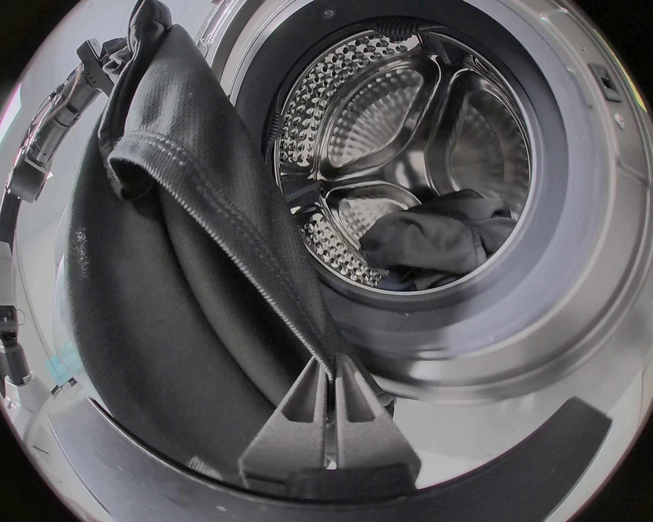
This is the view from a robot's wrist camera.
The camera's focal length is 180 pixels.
Pixel (x=294, y=110) is how far from the camera?
a) 295 mm
b) 616 mm
c) 141 mm
Answer:
a)
Tell me if pixel (x=456, y=400) is beyond 60 mm from the camera.
a) Yes
b) No
Answer:
a)
From this vantage point, how far off is pixel (x=452, y=133)?
a) 234 mm
b) 415 mm
Answer:
a)
What's the distance from my viewpoint to pixel (x=346, y=137)?
a) 380 mm
b) 236 mm
c) 147 mm
d) 611 mm
Answer:
a)
Roughly how far is pixel (x=365, y=308) from pixel (x=346, y=137) in the actual scene?
a) 85 mm
b) 874 mm
c) 402 mm
d) 185 mm
Answer:
c)
Please report the distance between the lens and pixel (x=365, y=308).
a) 199 mm
b) 70 mm
c) 118 mm
d) 336 mm
Answer:
a)
Camera-to-pixel (x=483, y=294) range?
a) 112 mm
b) 70 mm
c) 44 mm
d) 27 mm
Answer:
a)
How much distance separates the camera from pixel (x=351, y=133)?
a) 224 mm
b) 83 mm
c) 368 mm
d) 136 mm
Answer:
c)
